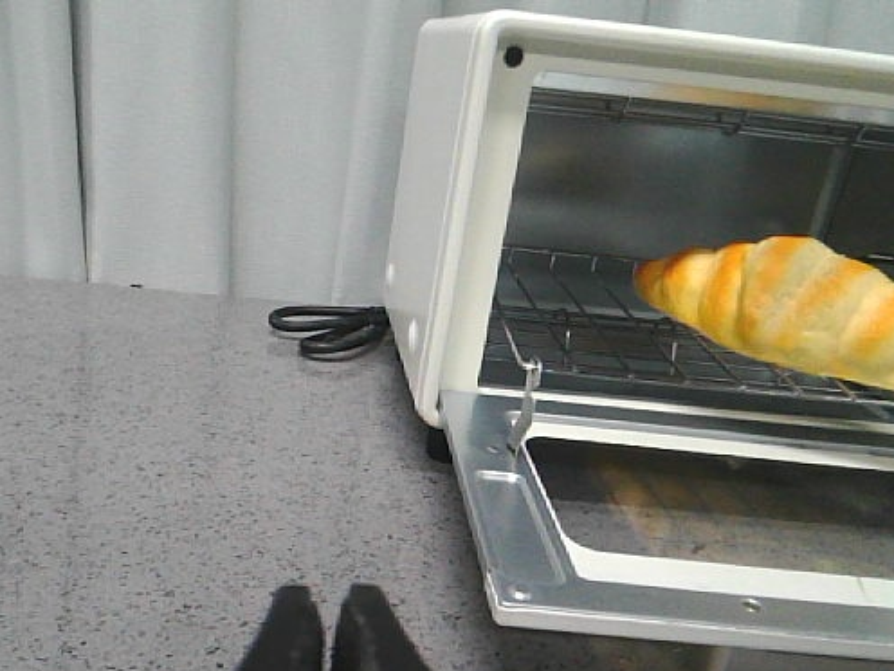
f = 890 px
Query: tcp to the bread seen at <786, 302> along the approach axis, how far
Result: It's 267 millimetres.
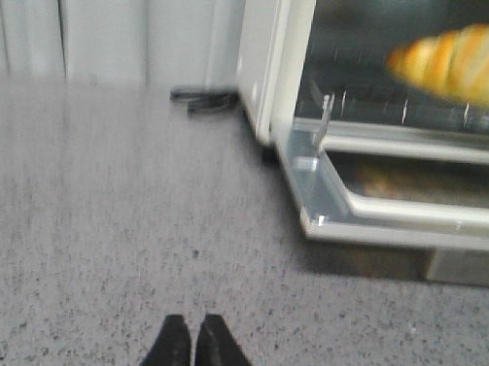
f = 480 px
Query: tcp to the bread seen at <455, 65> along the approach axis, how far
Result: It's 266 millimetres.
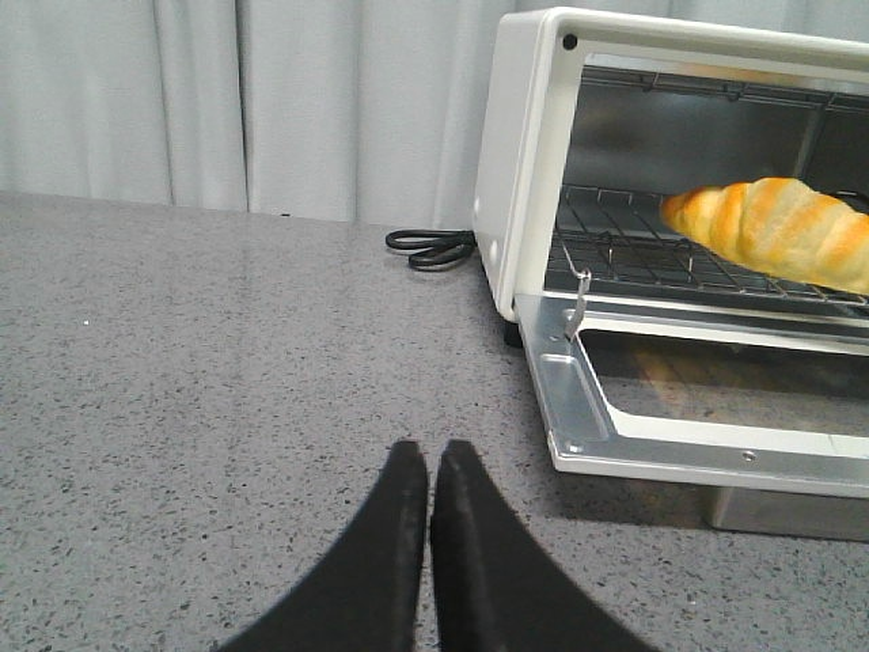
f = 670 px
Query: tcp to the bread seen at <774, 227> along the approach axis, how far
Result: It's 266 millimetres.
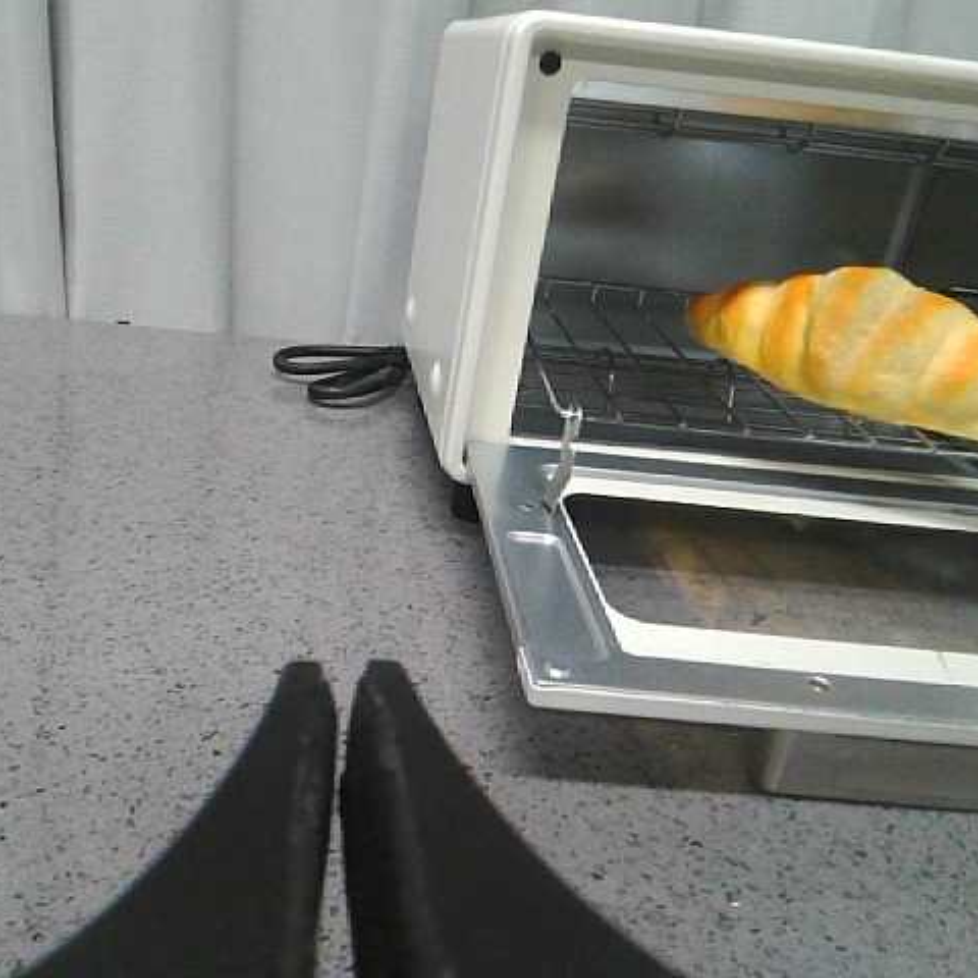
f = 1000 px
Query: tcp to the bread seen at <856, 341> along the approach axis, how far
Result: It's 266 millimetres.
